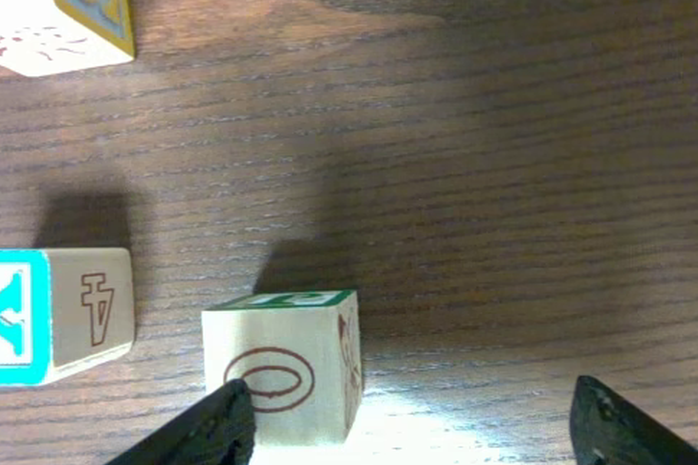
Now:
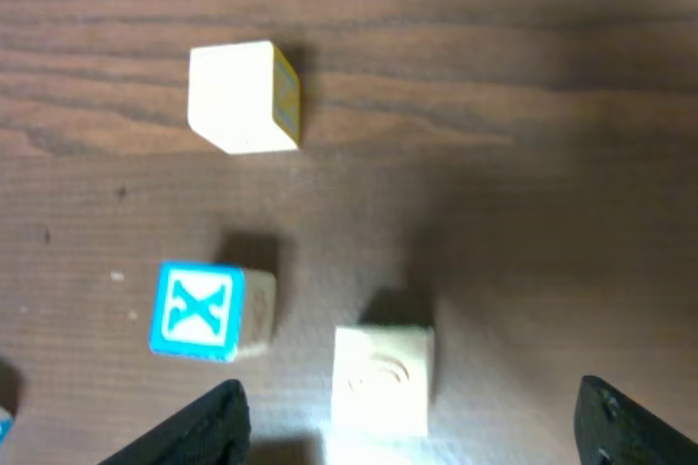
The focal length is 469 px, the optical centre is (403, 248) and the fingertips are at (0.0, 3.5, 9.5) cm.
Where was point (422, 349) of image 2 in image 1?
[331, 327]
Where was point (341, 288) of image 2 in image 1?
[222, 253]
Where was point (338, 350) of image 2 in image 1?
[208, 346]
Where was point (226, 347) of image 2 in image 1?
[36, 365]
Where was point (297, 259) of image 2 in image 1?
[155, 221]
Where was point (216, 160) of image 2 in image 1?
[16, 89]
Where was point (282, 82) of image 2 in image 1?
out of view
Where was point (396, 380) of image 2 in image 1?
[297, 380]
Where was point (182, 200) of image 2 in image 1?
out of view
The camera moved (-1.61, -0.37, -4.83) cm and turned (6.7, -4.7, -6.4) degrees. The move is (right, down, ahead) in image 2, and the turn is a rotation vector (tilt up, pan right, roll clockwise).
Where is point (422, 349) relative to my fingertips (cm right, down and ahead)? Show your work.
Match in image 1: (331, 327)
Lens distortion: small
With the camera's turn undone = (331, 327) rotated by (-6.7, 4.7, 6.4) degrees = (357, 377)
Parallax in x = 357 − 422 = -65 px
Pixels from centre = 357 − 403 = -46 px
Depth = (focal length × move right − pixels from centre × move ahead) ÷ parallax = (469 × (-1.61) − (-46) × (-4.83)) ÷ (-65) = (-755.09 − 222.18) ÷ (-65) = -977.27 ÷ (-65) = 15.0 cm
Right of the camera = (x − centre x) × depth ÷ focal length = (422 − 403) × 15.0 ÷ 469 = 0.6 cm
Down from the camera = (y − centre y) × depth ÷ focal length = (349 − 248) × 15.0 ÷ 469 = 3.2 cm
Offset = (right, down, depth) − fingertips = (0.6, 3.2, 15.0) − (0.0, 3.5, 9.5) = (0.6, -0.3, 5.5) cm
Between the fingers? no
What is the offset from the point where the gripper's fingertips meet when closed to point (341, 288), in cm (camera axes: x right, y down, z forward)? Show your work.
Match in image 1: (222, 253)
Lens distortion: small
With the camera's turn undone = (222, 253) rotated by (-6.7, 4.7, 6.4) degrees = (262, 289)
Parallax in x = 262 − 341 = -79 px
Pixels from centre = 262 − 403 = -141 px
Depth = (focal length × move right − pixels from centre × move ahead) ÷ parallax = (469 × (-1.61) − (-141) × (-4.83)) ÷ (-79) = (-755.09 − 681.03) ÷ (-79) = -1436.12 ÷ (-79) = 18.2 cm
Right of the camera = (x − centre x) × depth ÷ focal length = (341 − 403) × 18.2 ÷ 469 = -2.4 cm
Down from the camera = (y − centre y) × depth ÷ focal length = (288 − 248) × 18.2 ÷ 469 = 1.6 cm
Offset = (right, down, depth) − fingertips = (-2.4, 1.6, 18.2) − (0.0, 3.5, 9.5) = (-2.4, -1.9, 8.7) cm
Between the fingers? no
